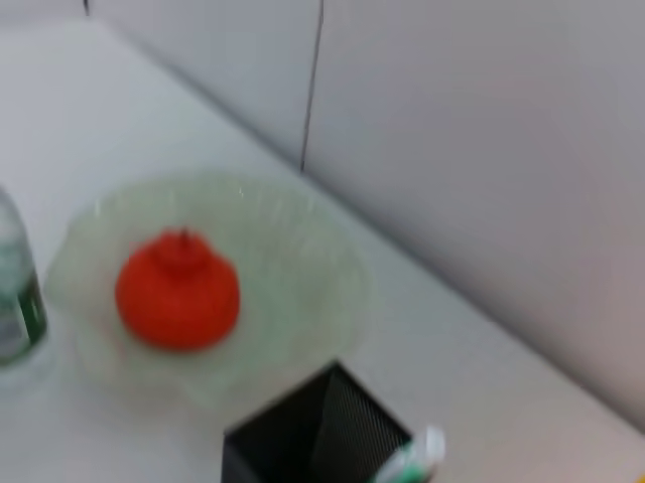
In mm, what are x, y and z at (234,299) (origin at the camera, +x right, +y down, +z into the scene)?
(-69, 41, 444)

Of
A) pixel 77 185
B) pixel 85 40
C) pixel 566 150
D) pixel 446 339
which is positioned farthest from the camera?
pixel 85 40

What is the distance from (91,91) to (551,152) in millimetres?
491

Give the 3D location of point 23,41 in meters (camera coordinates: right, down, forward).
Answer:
(-0.360, -0.238, 0.725)

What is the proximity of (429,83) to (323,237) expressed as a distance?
0.148m

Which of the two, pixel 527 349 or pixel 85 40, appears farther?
pixel 85 40

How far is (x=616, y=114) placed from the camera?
1.279ft

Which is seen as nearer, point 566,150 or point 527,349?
point 566,150

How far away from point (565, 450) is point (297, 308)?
0.215 metres

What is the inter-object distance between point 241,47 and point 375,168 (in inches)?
7.75

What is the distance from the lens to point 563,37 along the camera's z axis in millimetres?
394

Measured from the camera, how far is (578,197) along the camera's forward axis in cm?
43.1

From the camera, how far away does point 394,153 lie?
0.538 m

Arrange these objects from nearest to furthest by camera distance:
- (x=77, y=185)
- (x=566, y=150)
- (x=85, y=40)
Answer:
(x=566, y=150)
(x=77, y=185)
(x=85, y=40)

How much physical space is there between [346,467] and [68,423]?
180mm

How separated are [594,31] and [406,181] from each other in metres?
0.202

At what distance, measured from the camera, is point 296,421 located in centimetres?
31.9

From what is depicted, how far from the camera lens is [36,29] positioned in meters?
0.751

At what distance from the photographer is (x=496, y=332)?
49.5cm

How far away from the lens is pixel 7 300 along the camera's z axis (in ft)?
1.147

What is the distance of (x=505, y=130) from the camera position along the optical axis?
0.451 meters

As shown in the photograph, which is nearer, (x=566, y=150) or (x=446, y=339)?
(x=566, y=150)

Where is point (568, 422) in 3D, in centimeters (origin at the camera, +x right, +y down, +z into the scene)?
(17.2, 12.8, 44.1)
